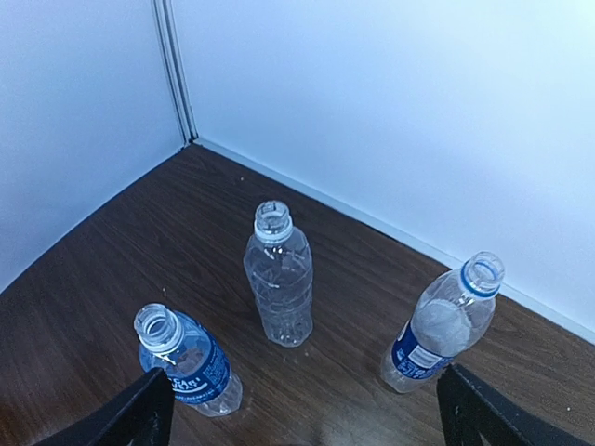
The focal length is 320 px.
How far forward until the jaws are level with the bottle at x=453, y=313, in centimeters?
9.9
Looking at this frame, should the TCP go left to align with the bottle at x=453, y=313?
no
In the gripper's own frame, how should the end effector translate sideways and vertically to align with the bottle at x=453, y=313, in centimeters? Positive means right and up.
[10.8, -5.7]
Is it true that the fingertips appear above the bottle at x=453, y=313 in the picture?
no
